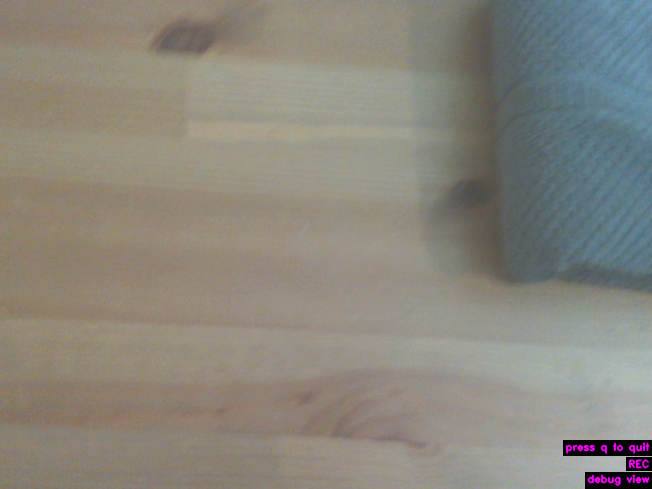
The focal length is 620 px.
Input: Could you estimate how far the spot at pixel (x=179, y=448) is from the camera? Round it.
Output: Approximately 21 cm.
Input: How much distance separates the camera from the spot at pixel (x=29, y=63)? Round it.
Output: Approximately 24 cm.
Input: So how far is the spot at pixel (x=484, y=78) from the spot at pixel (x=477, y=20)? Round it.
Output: Approximately 3 cm.
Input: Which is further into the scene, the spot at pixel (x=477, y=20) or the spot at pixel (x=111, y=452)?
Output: The spot at pixel (x=477, y=20).
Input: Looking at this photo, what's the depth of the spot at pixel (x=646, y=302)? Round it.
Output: Approximately 24 cm.
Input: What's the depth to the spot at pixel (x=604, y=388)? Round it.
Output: Approximately 23 cm.
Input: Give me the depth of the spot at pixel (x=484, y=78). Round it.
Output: Approximately 27 cm.
